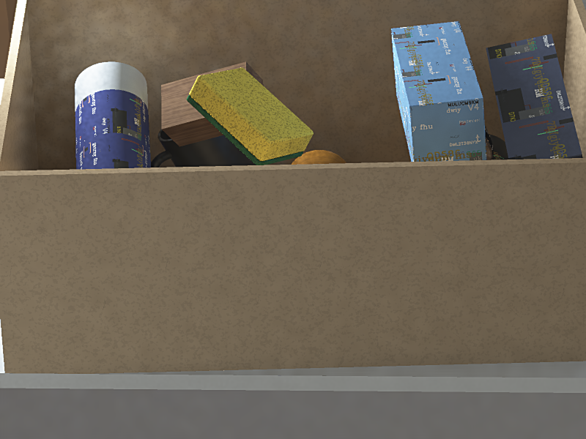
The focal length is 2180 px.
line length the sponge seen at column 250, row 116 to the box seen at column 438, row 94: 0.2 m.
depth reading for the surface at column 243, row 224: 2.0 m.
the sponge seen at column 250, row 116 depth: 2.1 m.
